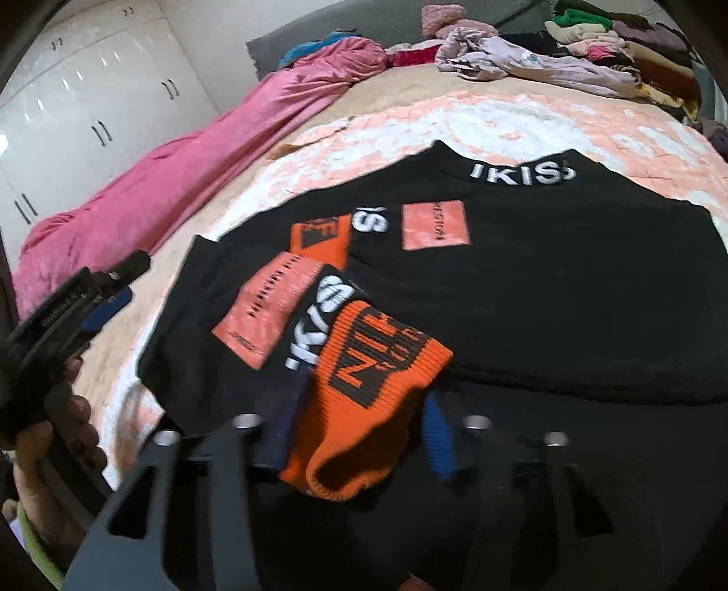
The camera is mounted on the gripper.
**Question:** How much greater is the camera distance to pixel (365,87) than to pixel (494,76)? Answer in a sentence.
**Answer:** Depth-wise, pixel (365,87) exceeds pixel (494,76) by 308 mm.

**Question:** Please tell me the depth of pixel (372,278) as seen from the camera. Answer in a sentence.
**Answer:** The depth at pixel (372,278) is 162 mm.

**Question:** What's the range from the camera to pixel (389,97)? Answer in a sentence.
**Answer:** The range from the camera to pixel (389,97) is 561 mm.

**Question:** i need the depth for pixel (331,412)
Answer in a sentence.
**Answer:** The z-distance from the camera to pixel (331,412) is 103 mm.

